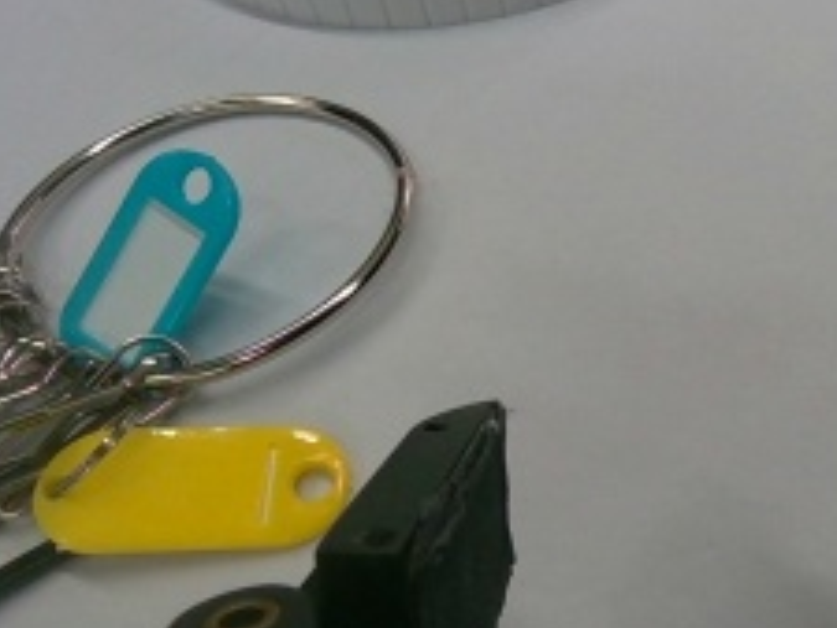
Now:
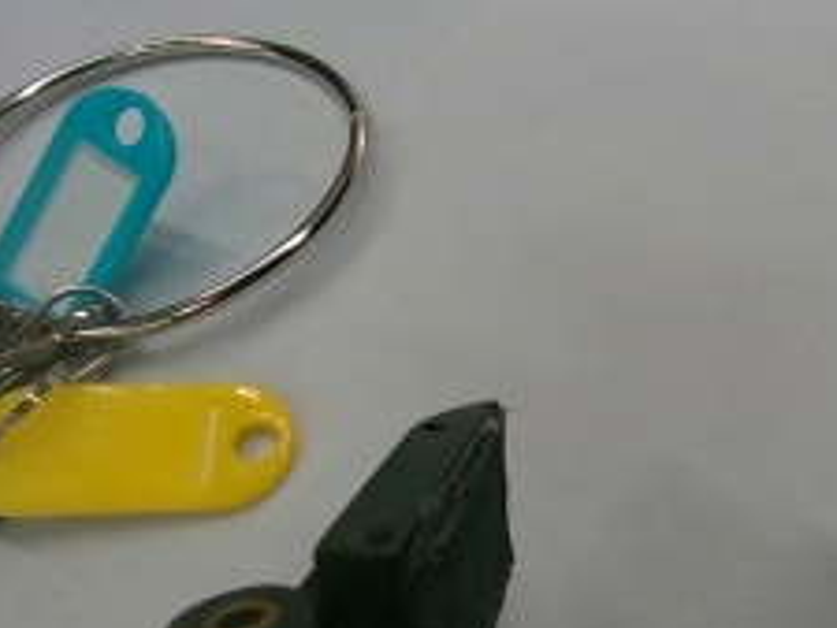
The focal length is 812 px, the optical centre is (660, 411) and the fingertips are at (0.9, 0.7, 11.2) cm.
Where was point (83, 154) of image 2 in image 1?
[153, 211]
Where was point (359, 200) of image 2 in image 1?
[406, 251]
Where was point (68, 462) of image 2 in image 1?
[139, 501]
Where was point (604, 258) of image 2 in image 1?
[634, 302]
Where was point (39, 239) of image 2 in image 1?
[110, 291]
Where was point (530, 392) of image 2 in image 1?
[553, 422]
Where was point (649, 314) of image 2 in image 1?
[674, 353]
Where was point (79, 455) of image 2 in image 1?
[149, 494]
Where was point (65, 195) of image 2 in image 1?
[135, 249]
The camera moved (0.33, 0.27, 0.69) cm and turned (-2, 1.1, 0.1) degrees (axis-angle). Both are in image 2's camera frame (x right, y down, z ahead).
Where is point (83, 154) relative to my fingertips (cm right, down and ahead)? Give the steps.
Same point in image 1: (153, 211)
Lens distortion: small
Corrected for the turn = (153, 211) rotated by (2, -1.1, -0.1) degrees = (126, 179)
Parallax in x = 126 - 83 = 43 px
Pixels from centre = 126 - 660 = -534 px
Depth = (focal length * move right - pixels from centre * move ahead) / parallax = (812 * 0.33 - (-534) * 0.69) / 43 = (267.96 - (-368.46)) / 43 = 636.42 / 43 = 14.8 cm
Right of the camera = (x - centre x) * depth / focal length = (83 - 660) * 14.8 / 812 = -10.5 cm
Down from the camera = (y - centre y) * depth / focal length = (154 - 411) * 14.8 / 812 = -4.7 cm
Offset = (right, down, depth) - fingertips = (-10.5, -4.7, 14.8) - (0.9, 0.7, 11.2) = (-11.4, -5.4, 3.6) cm
Would the fingertips close on that exact spot? no
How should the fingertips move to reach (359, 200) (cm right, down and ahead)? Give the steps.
Same point in image 1: (406, 251)
Lens distortion: small
Corrected for the turn = (406, 251) rotated by (2, -1.1, -0.1) degrees = (386, 221)
Parallax in x = 386 - 359 = 27 px
Pixels from centre = 386 - 660 = -274 px
Depth = (focal length * move right - pixels from centre * move ahead) / parallax = (812 * 0.33 - (-274) * 0.69) / 27 = (267.96 - (-189.06)) / 27 = 457.02 / 27 = 16.9 cm
Right of the camera = (x - centre x) * depth / focal length = (359 - 660) * 16.9 / 812 = -6.3 cm
Down from the camera = (y - centre y) * depth / focal length = (200 - 411) * 16.9 / 812 = -4.4 cm
Offset = (right, down, depth) - fingertips = (-6.3, -4.4, 16.9) - (0.9, 0.7, 11.2) = (-7.2, -5.1, 5.7) cm
Would the fingertips close on that exact spot? no
